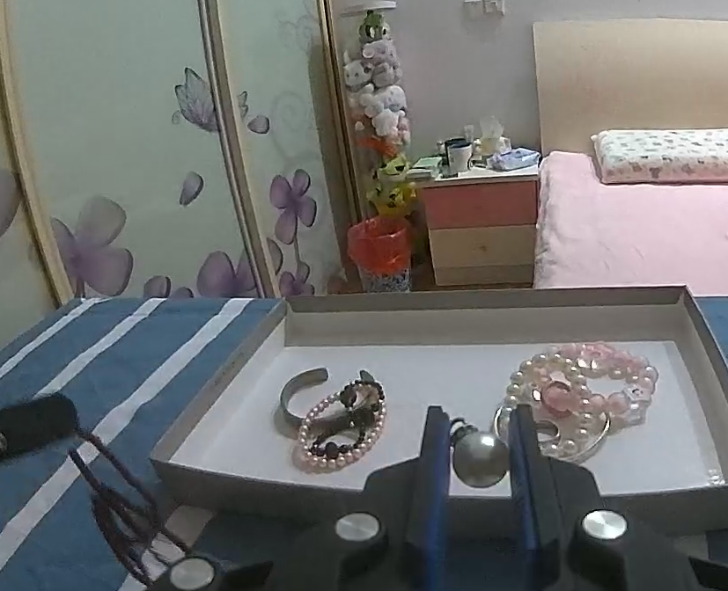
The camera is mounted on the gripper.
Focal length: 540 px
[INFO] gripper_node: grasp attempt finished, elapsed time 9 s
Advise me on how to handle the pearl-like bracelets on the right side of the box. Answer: Lift them gently one at a time, easing apart any that overlap so the strings aren't strained.
Please tell me the depth of pixel (140, 82) as seen from the camera. Answer: Approximately 1.19 meters.
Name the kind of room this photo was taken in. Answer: A bedroom.
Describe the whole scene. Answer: A shallow box with a white inside holds two groups of bracelets, and a gripper in front has a shiny round bead between its jaws. The box rests on blue fabric with white stripes. Behind it are a pink-covered bed, a small set of drawers with items on top, and sliding doors decorated with purple flowers.
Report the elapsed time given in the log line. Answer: The elapsed time in the log line is 9 s.
How far away does the pink bed at (658, 237) sit from the point where this was shot? Answer: Roughly 1.15 meters.
